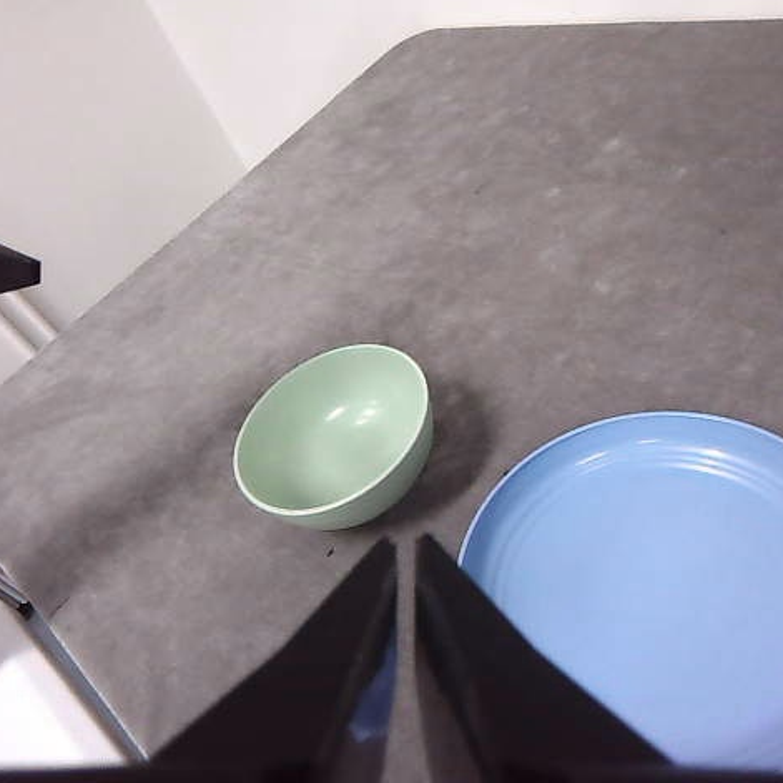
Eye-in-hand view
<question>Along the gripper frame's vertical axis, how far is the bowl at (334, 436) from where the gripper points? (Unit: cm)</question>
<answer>16 cm down</answer>
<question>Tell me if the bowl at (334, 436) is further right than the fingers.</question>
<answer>no</answer>
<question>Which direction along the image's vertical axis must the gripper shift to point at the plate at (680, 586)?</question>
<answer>down</answer>
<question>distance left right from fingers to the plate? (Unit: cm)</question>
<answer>14 cm right</answer>
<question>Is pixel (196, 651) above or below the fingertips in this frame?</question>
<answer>below</answer>
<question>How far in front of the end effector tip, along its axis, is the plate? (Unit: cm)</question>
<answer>approximately 21 cm</answer>
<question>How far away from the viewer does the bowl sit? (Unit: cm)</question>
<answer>approximately 53 cm</answer>
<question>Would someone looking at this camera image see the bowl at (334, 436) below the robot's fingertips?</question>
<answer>no</answer>
